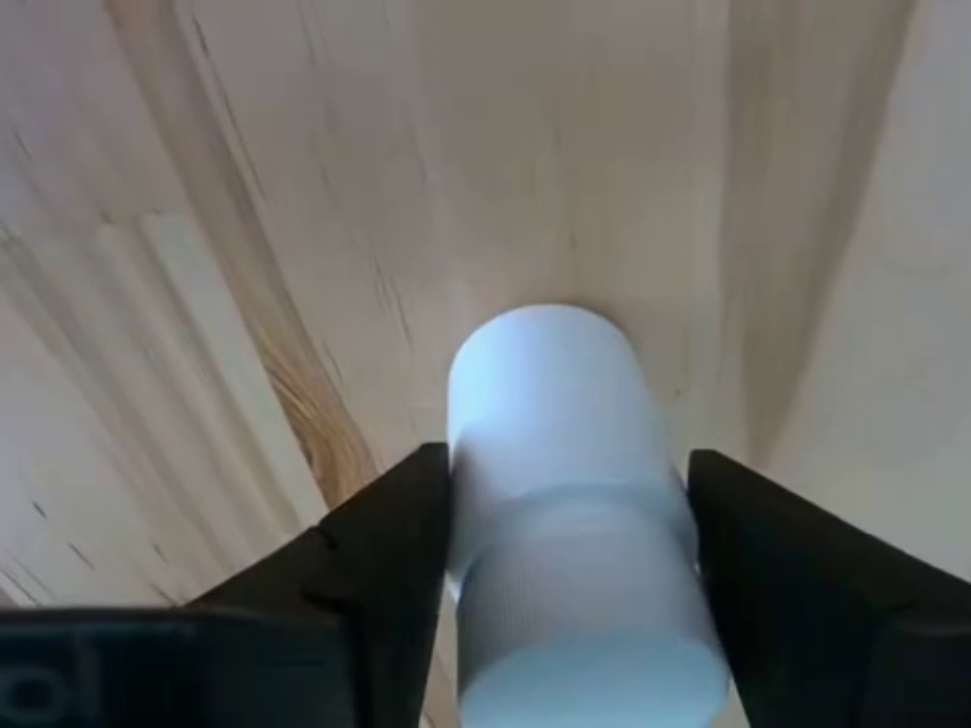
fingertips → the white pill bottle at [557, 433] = 14 millimeters
